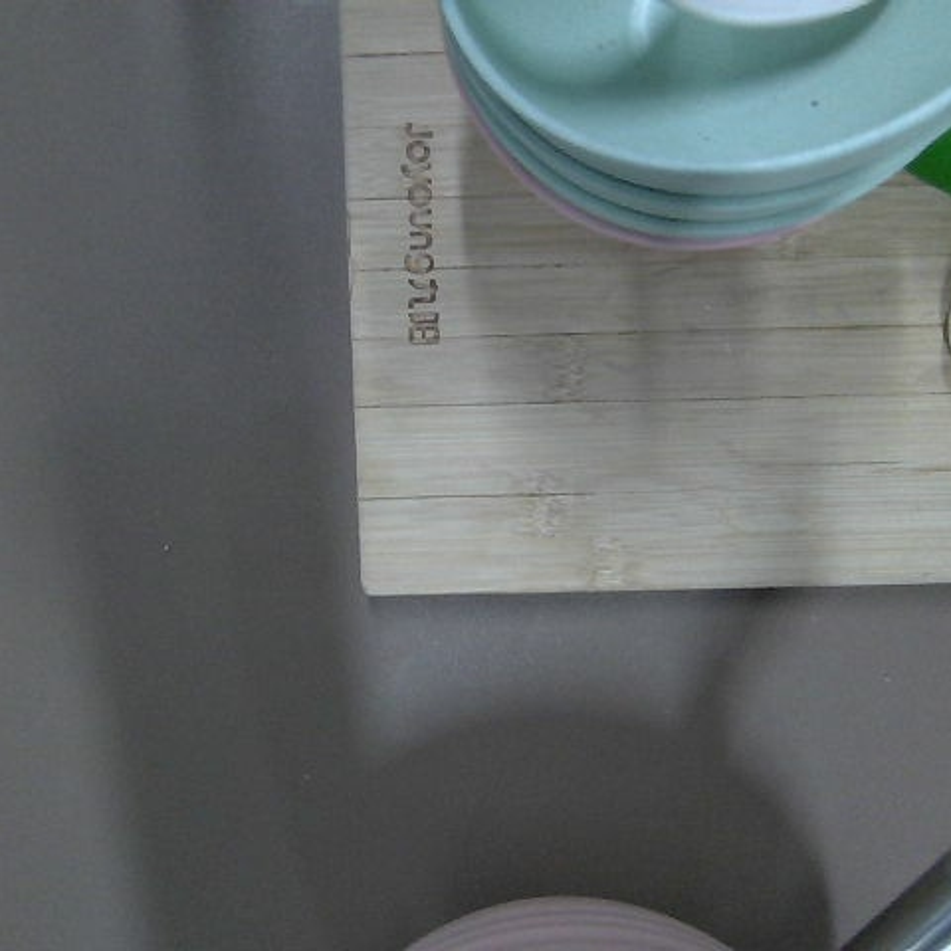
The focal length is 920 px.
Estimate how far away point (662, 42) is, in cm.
24.7
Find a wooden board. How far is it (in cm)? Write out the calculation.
Pixel: (621, 417)
Opposite edges: (351, 297), (950, 297)
Span in pixels = 950 - 351 = 599 px
Actual span: about 19.8 cm
Depth = focal length * actual span / span in pixels = 920 * 19.8 / 599 = 30.4 cm
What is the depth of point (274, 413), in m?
0.319
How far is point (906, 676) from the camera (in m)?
0.322
